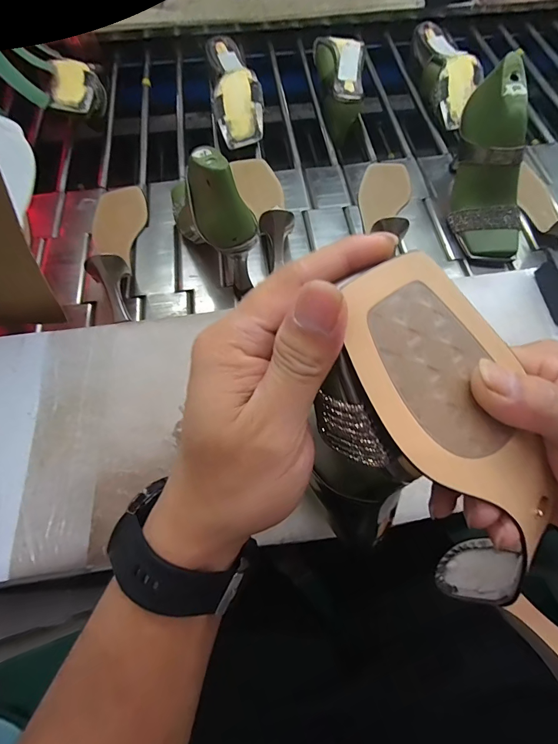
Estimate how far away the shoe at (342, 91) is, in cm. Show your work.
Edge pixels: (338, 37), (338, 146)
Real size parallel to the image plane ≈ 19.4 cm
Apparent size = 146 − 37 = 109 px
Focal length ≈ 370 px
Depth = focal length × real size ÷ apparent size = 370 × 19.4 ÷ 109 = 65.9 cm
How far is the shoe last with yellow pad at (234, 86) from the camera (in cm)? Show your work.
Edge pixels: (225, 35), (242, 148)
Real size parallel to the image plane ≈ 20.0 cm
Apparent size = √((242 − 225)² + (148 − 35)²) = 114 px
Depth = focal length × real size ÷ apparent size = 370 × 20.0 ÷ 114 = 64.9 cm
